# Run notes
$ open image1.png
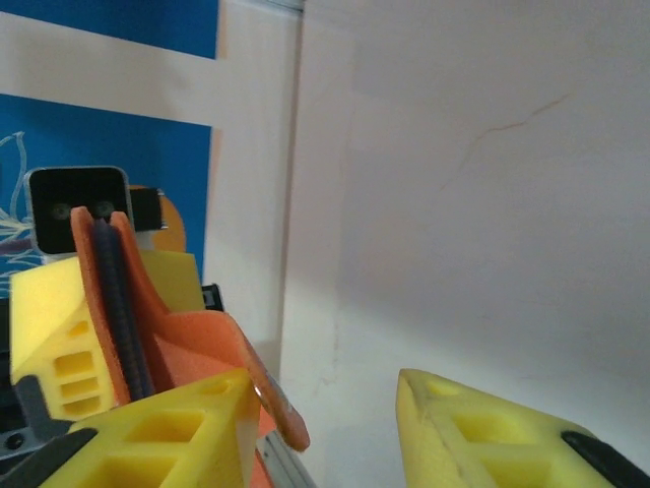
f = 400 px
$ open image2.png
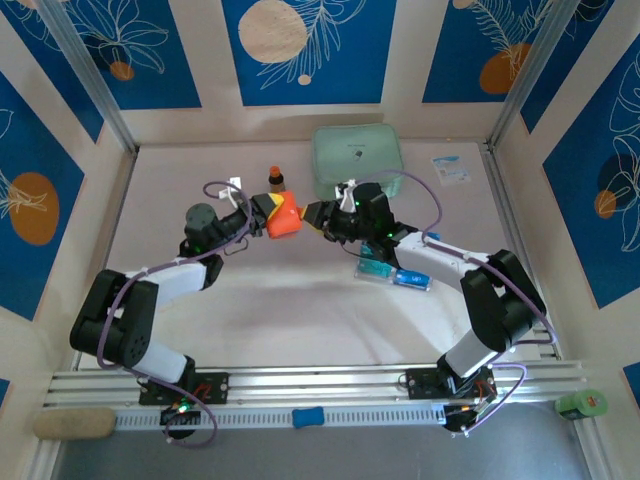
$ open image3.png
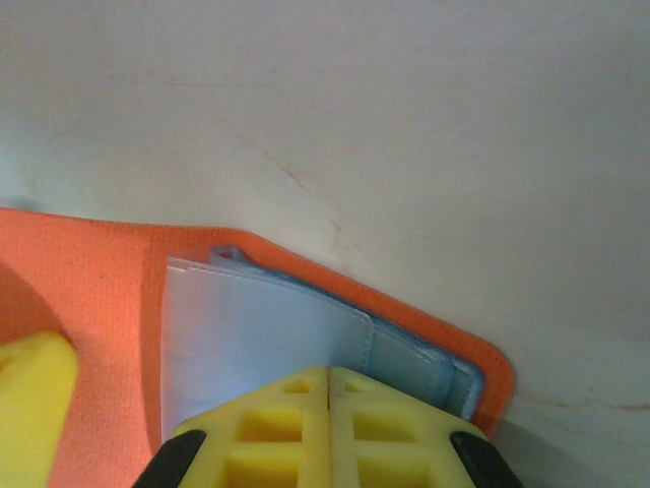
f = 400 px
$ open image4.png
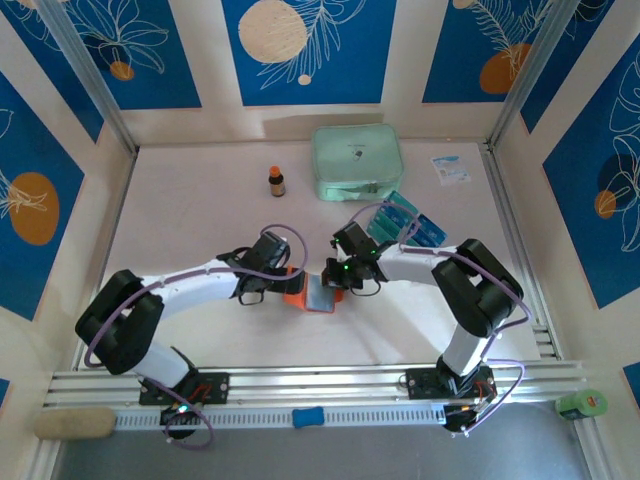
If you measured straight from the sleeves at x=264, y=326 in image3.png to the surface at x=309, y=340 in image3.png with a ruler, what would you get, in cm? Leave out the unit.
1.2
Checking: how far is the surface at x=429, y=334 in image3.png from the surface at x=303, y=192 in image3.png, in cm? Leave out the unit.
4.1
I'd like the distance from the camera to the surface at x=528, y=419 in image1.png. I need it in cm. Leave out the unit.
6.8
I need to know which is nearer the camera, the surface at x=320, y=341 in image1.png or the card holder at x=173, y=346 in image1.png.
card holder at x=173, y=346 in image1.png
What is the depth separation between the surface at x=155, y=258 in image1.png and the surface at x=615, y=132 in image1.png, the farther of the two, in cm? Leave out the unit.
7.6
